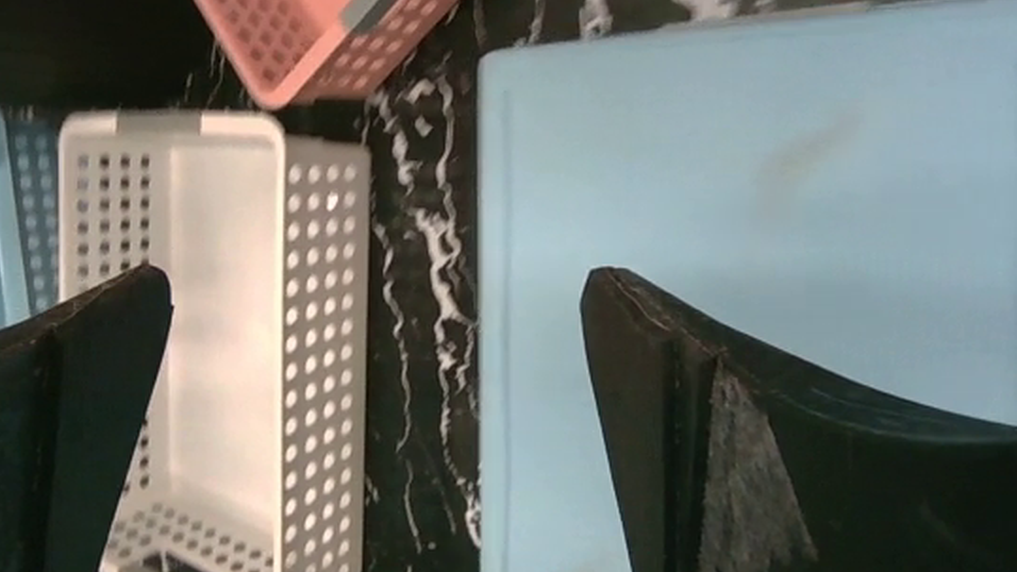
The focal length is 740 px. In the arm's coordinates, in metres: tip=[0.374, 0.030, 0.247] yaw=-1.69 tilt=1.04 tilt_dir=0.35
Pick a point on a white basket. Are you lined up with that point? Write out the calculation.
White basket: at (234, 538)
Spot straight below the gripper: (630, 240)
Offset right in the image ≈ -0.291 m
Offset up in the image ≈ -0.215 m
Image right, in the arm's axes = (cos(yaw), sin(yaw)) = (cos(-1.69), sin(-1.69)) = (-0.119, -0.993)
Image up, in the arm's axes = (-sin(yaw), cos(yaw)) = (0.993, -0.119)
Move = offset right · image right + offset up · image up = -0.291 · (-0.119, -0.993) + (-0.215) · (0.993, -0.119) = (-0.179, 0.315) m
Target = tip + move = (0.374, 0.030) + (-0.179, 0.315) = (0.195, 0.345) m
Distance to move = √((-0.179)² + 0.315²) = 0.362 m
Lined up (within 0.02 m)? 0.362 ≥ 0.02, so no
